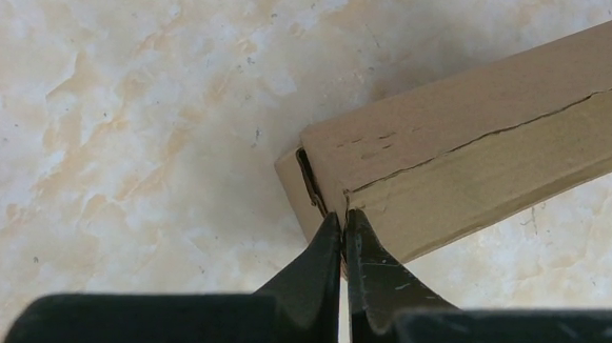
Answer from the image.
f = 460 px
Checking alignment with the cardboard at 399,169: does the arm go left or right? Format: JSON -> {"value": "right"}
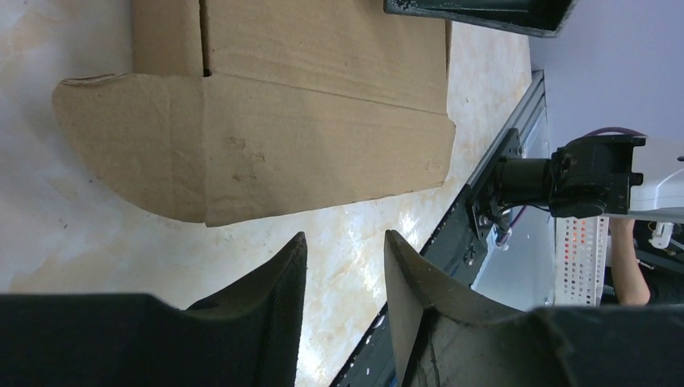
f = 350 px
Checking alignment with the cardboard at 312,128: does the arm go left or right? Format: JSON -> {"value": "left"}
